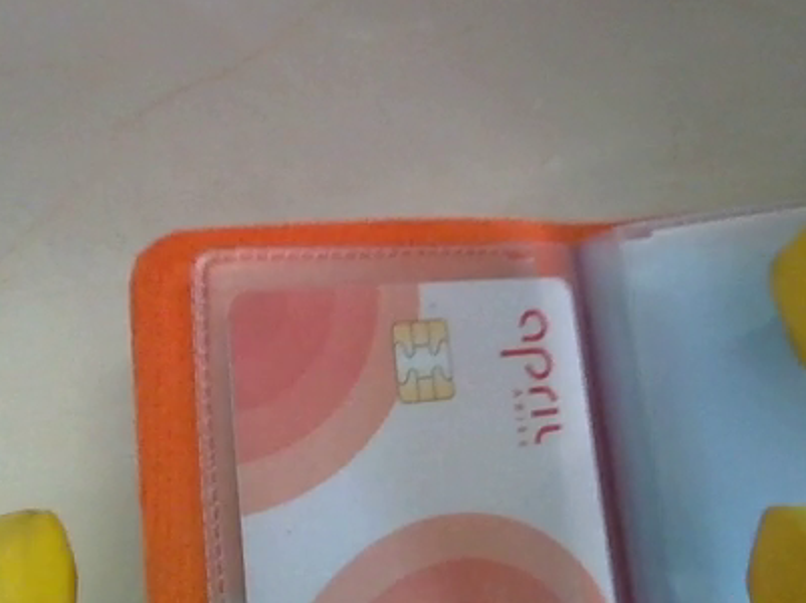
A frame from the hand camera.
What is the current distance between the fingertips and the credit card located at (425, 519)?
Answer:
11 millimetres.
